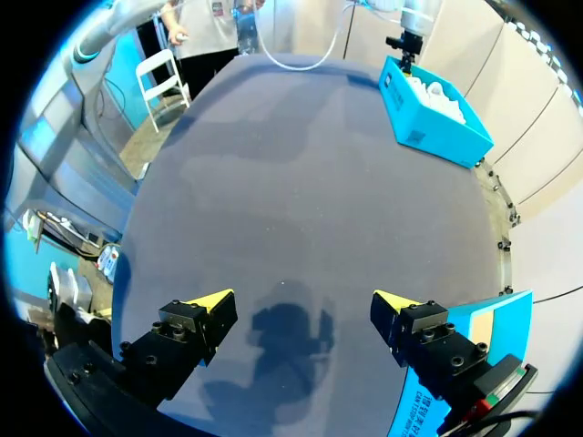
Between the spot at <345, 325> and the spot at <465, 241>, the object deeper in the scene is the spot at <465, 241>.
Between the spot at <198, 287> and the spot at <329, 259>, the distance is 23.4 cm.
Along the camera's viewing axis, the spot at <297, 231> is 33.1 cm out.
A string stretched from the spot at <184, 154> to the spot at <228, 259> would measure 29.7 cm.
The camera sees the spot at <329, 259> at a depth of 31.6 cm.
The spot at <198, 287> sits 28.4 cm from the camera.
